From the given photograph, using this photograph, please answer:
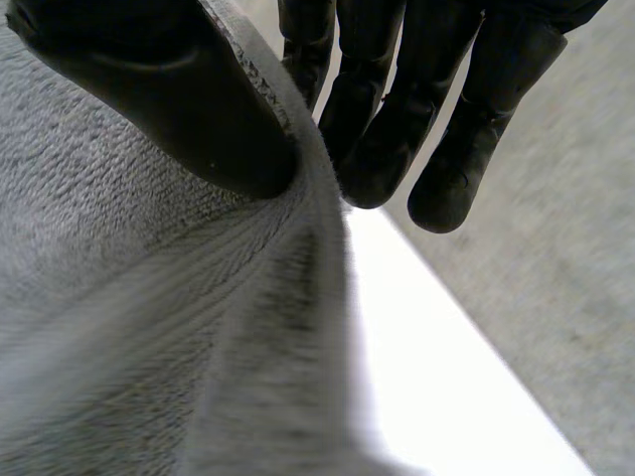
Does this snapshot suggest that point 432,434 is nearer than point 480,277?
Yes

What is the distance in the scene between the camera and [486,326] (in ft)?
2.054

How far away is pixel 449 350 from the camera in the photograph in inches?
22.17

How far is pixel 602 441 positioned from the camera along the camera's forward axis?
1.815 ft

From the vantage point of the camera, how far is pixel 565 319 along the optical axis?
560 mm

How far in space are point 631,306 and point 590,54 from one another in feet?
1.078

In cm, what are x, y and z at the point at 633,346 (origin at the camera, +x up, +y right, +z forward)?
(-14.2, 41.3, 51.8)

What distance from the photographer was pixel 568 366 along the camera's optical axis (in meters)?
0.566

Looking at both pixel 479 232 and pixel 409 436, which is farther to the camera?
pixel 479 232

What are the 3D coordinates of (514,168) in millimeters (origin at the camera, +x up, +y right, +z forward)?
(101, 286, 573)

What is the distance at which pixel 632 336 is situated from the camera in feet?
1.696

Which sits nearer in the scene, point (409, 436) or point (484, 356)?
point (409, 436)

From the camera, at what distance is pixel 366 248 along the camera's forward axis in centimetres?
61.0

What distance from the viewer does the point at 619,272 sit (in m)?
0.516

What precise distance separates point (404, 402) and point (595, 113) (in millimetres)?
439

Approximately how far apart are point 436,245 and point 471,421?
0.271 m

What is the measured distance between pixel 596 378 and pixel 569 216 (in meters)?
0.228

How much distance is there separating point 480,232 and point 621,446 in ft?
1.119

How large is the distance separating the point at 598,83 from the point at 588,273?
0.248 meters

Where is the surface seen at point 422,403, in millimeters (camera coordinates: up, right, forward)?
(-198, 125, 475)

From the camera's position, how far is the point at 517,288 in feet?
1.941
